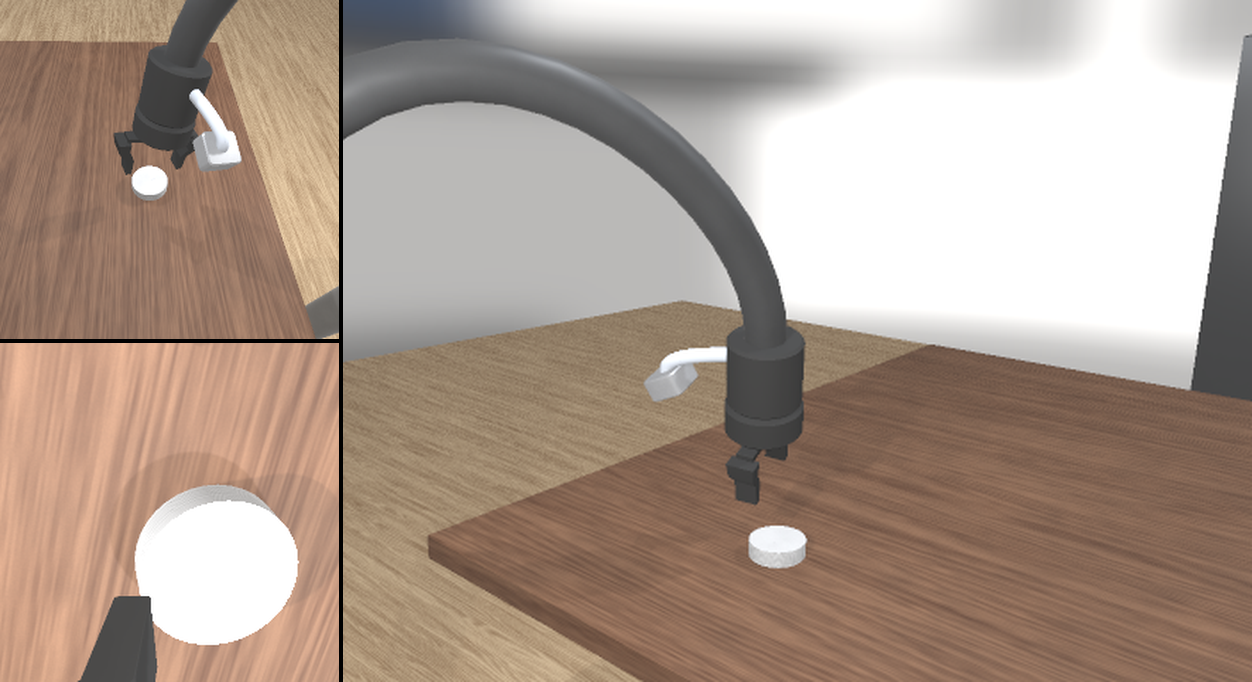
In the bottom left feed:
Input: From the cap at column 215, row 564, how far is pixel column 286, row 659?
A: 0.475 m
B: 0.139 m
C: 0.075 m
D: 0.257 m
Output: C
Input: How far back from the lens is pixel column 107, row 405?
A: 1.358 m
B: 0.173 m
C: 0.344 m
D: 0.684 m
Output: B
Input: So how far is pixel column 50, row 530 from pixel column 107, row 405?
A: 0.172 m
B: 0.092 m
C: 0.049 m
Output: C
